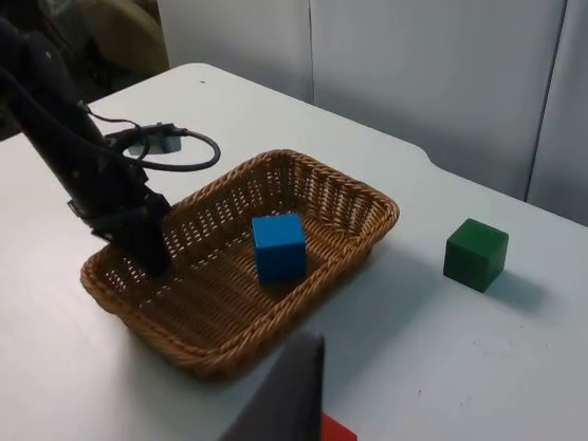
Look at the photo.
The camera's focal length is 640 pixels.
| the blue cube at (x=278, y=245) size along longest axis | 7.1 centimeters |
| the blue cube at (x=278, y=245) real width | 5.1 centimeters |
| the blue cube at (x=278, y=245) distance to camera | 65.4 centimeters |
| range to the basket at (x=364, y=212) | 73.3 centimeters |
